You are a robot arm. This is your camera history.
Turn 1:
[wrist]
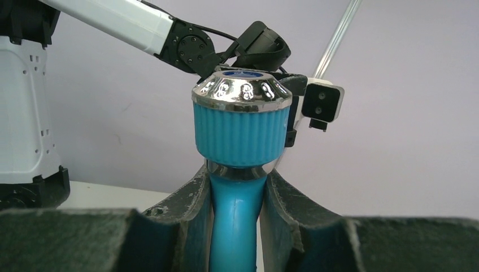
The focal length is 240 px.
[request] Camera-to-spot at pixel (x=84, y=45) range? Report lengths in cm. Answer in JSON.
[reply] {"estimate_cm": 58.7}
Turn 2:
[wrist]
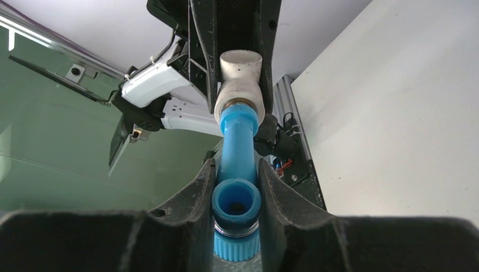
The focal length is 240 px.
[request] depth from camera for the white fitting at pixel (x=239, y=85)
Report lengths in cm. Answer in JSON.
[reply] {"estimate_cm": 17.8}
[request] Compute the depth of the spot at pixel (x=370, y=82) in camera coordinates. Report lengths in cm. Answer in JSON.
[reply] {"estimate_cm": 50.4}
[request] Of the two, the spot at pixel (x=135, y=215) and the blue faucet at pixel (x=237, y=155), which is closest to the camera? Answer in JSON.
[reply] {"estimate": "spot at pixel (x=135, y=215)"}
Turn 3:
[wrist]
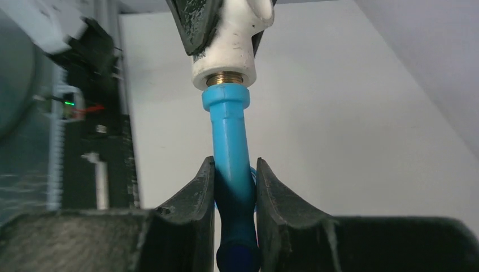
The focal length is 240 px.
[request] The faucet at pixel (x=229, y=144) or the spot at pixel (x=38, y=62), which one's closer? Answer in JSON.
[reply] {"estimate": "faucet at pixel (x=229, y=144)"}
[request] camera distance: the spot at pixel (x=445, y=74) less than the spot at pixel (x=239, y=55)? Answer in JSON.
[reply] {"estimate": false}
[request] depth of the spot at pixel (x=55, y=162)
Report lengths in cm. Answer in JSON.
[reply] {"estimate_cm": 40.9}
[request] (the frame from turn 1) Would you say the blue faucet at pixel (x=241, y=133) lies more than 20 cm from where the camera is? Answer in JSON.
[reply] {"estimate": false}
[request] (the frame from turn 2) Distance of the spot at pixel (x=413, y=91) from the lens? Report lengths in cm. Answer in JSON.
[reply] {"estimate_cm": 41.6}
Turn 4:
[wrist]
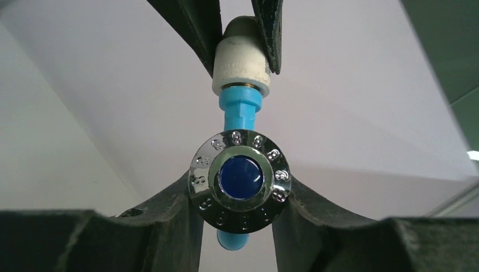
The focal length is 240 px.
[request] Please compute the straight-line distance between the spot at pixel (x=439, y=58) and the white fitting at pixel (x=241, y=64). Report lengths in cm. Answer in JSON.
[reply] {"estimate_cm": 99.2}
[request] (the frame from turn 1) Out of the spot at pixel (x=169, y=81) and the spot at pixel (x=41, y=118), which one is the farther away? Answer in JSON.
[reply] {"estimate": "spot at pixel (x=169, y=81)"}
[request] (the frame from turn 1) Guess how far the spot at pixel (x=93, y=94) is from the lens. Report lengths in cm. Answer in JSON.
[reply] {"estimate_cm": 63.7}
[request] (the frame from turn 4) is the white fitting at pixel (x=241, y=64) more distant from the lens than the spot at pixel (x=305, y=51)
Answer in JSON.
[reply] {"estimate": false}
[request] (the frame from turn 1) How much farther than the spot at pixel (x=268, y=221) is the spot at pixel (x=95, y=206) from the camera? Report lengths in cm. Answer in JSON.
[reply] {"estimate_cm": 47.3}
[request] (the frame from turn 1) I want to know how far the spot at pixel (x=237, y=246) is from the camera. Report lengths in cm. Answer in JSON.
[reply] {"estimate_cm": 8.8}
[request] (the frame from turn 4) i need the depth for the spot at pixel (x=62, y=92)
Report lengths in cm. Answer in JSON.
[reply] {"estimate_cm": 63.9}
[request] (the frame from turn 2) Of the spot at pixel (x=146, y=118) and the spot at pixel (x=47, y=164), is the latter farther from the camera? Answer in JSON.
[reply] {"estimate": true}
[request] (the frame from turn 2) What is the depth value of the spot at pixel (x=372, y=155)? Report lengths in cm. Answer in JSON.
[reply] {"estimate_cm": 43.3}
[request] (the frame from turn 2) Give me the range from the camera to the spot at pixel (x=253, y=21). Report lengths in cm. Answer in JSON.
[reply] {"estimate_cm": 22.7}
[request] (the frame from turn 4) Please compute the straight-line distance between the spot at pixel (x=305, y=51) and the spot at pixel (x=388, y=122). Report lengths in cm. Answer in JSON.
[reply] {"estimate_cm": 33.9}
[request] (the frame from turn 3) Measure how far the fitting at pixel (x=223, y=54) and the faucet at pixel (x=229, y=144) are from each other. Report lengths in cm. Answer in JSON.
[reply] {"estimate_cm": 4.7}
